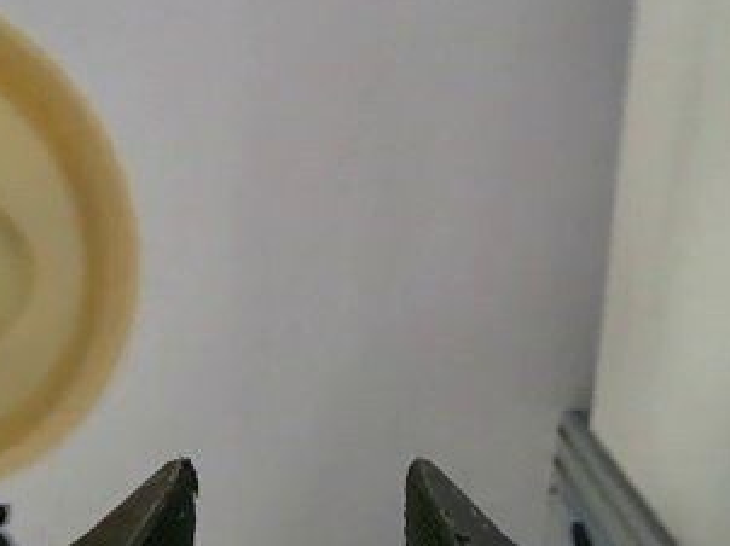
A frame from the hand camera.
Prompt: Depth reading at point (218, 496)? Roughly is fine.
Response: 31 inches

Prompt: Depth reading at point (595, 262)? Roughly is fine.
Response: 30 inches

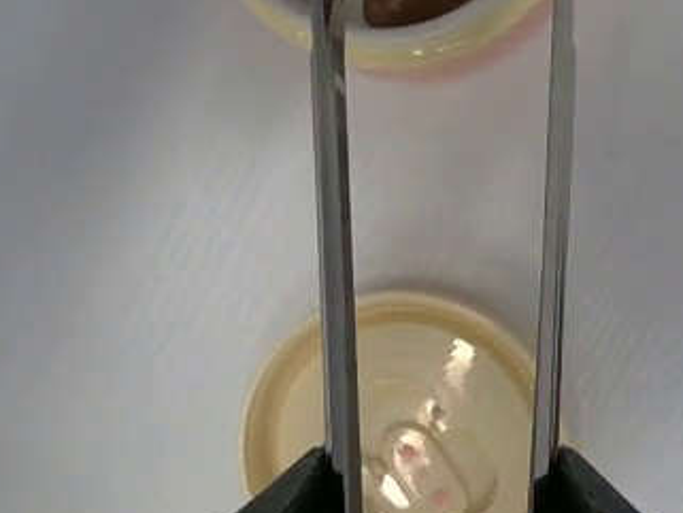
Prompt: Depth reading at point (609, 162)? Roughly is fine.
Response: 11 inches

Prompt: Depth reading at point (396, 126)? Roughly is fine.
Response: 12 inches

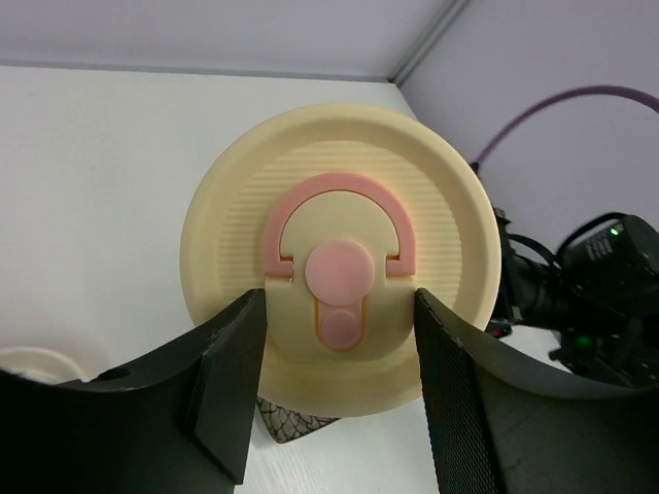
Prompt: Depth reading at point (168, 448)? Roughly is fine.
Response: 3 inches

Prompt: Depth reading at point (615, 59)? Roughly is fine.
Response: 25 inches

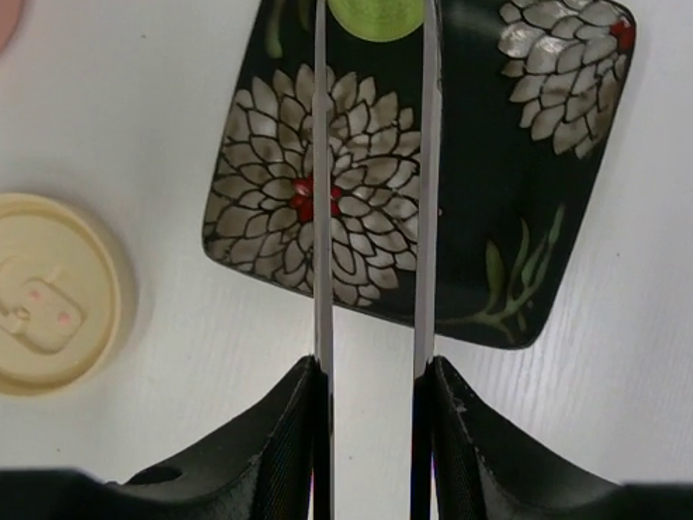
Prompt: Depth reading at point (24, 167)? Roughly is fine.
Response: 13 inches

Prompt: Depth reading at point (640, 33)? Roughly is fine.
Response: 12 inches

